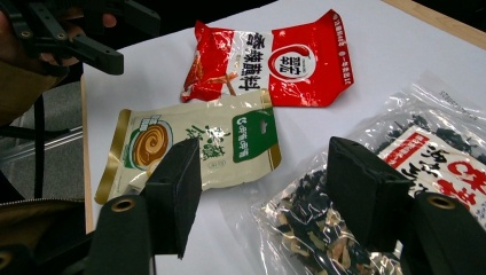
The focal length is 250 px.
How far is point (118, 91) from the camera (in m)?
0.350
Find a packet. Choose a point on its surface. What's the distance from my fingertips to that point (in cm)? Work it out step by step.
Where the fingertips would meet: at (262, 152), depth ≈ 11.2 cm
Packet: at (290, 60), depth ≈ 34.5 cm
Ahead = object depth - fingertip depth = 34.5 - 11.2 = 23.3 cm
Right of the fingertips ≈ 5.8 cm
Down from the fingertips ≈ -11.4 cm
Distance = √(ahead² + right² + down²) = √(23.3² + 5.8² + (-11.4)²) = 26.6 cm
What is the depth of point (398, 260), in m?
0.163
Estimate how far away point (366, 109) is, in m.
0.282
